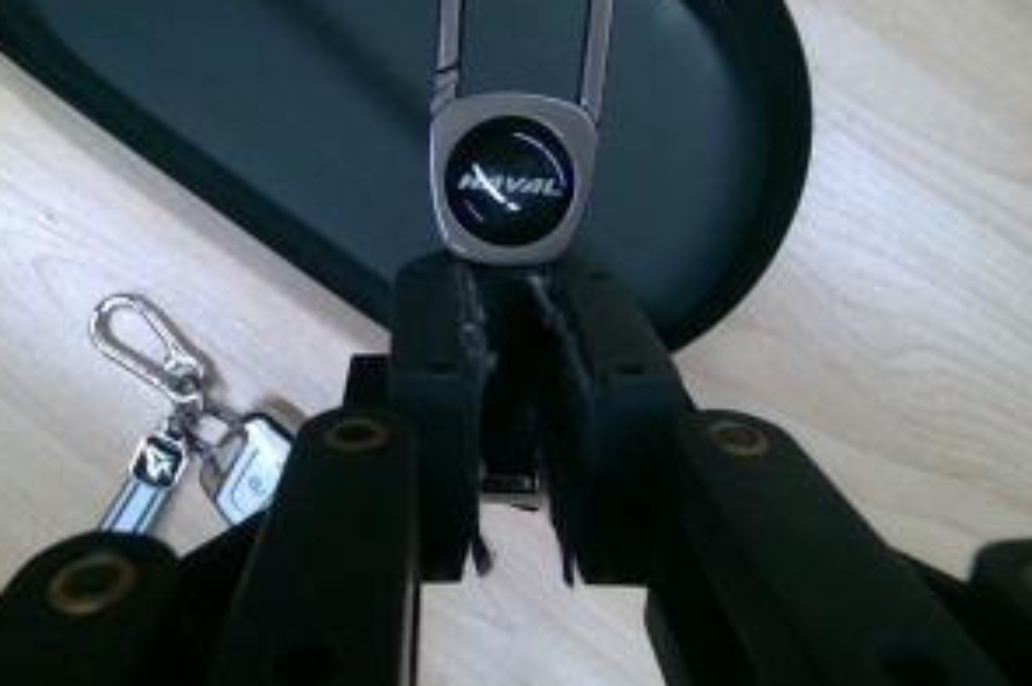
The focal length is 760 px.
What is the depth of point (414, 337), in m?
0.083
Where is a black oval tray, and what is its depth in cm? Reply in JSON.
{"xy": [208, 1], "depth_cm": 25.3}
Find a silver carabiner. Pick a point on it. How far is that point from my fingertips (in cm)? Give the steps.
Where the fingertips would meet: pixel (499, 334), depth ≈ 11.2 cm
Silver carabiner: pixel (176, 372), depth ≈ 26.0 cm
Forward = object depth − fingertip depth = 26.0 − 11.2 = 14.8 cm
Right of the fingertips ≈ -9.9 cm
Down from the fingertips ≈ 2.2 cm
Total distance = √(forward² + right² + down²) = √(14.8² + (-9.9)² + 2.2²) = 17.9 cm
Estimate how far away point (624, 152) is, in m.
0.255
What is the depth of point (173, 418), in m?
0.259
